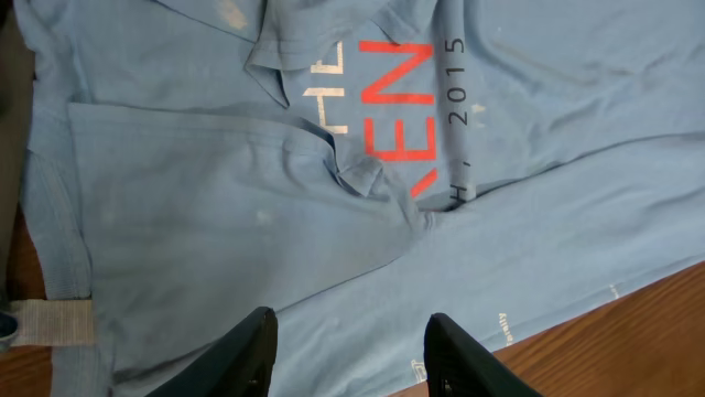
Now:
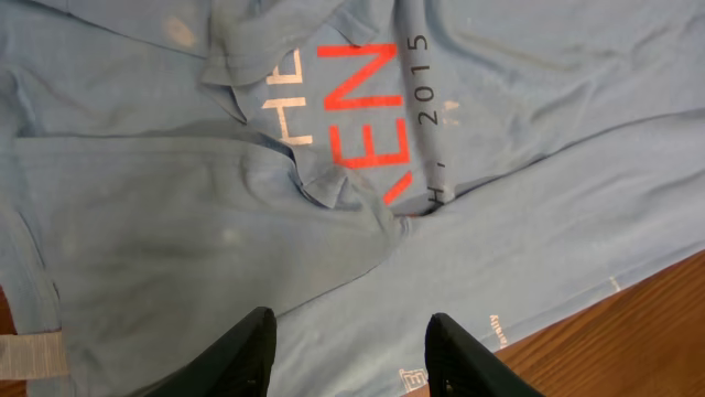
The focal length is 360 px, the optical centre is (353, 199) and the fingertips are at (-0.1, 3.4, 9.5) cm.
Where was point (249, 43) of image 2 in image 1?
[305, 30]
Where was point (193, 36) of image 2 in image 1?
[244, 20]
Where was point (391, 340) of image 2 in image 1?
[406, 330]
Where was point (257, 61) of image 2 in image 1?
[309, 48]
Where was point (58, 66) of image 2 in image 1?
[113, 36]
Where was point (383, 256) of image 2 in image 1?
[406, 248]
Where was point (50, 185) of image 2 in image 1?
[96, 153]
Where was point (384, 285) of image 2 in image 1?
[405, 276]
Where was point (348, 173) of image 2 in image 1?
[383, 164]
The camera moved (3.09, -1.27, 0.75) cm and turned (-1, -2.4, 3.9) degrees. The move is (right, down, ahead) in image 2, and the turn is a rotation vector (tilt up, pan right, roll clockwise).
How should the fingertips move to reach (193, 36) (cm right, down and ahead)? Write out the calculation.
In image 1: (244, 20)
Lens distortion: small
Without the rotation = (244, 20) rotated by (1, 2.4, -3.9) degrees = (247, 22)
Disparity in x = 247 - 193 = 54 px
Pixels from centre = 247 - 353 = -106 px
Depth = (focal length * move right - pixels from centre * move ahead) / disparity = (360 * 3.09 - (-106) * 0.75) / 54 = (1112.4 - (-79.5)) / 54 = 1191.9 / 54 = 22.1 cm
Right of the camera = (x - centre x) * depth / focal length = (193 - 353) * 22.1 / 360 = -9.8 cm
Down from the camera = (y - centre y) * depth / focal length = (36 - 199) * 22.1 / 360 = -10.0 cm
From the fingertips = (right, down, depth) - fingertips = (-9.8, -10.0, 22.1) - (-0.1, 3.4, 9.5) = (-9.7, -13.4, 12.6) cm
Between the fingers? no
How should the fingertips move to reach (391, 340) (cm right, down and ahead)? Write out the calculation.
In image 1: (406, 330)
Lens distortion: small
Without the rotation = (406, 330) rotated by (1, 2.4, -3.9) degrees = (430, 319)
Disparity in x = 430 - 391 = 39 px
Pixels from centre = 430 - 353 = 77 px
Depth = (focal length * move right - pixels from centre * move ahead) / disparity = (360 * 3.09 - 77 * 0.75) / 39 = (1112.4 - 57.75) / 39 = 1054.65 / 39 = 27.0 cm
Right of the camera = (x - centre x) * depth / focal length = (391 - 353) * 27.0 / 360 = 2.9 cm
Down from the camera = (y - centre y) * depth / focal length = (340 - 199) * 27.0 / 360 = 10.6 cm
From the fingertips = (right, down, depth) - fingertips = (2.9, 10.6, 27.0) - (-0.1, 3.4, 9.5) = (3.0, 7.2, 17.5) cm
Between the fingers? no
